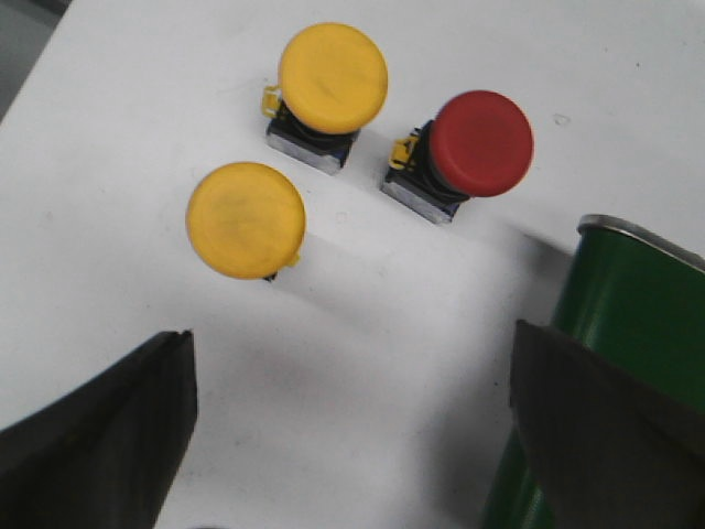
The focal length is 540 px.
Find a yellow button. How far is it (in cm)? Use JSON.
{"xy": [246, 217], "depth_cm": 17.4}
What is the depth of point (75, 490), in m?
0.07
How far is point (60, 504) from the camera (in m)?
0.07
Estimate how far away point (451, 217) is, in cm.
24.4
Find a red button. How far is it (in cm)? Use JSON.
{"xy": [480, 131], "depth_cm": 19.1}
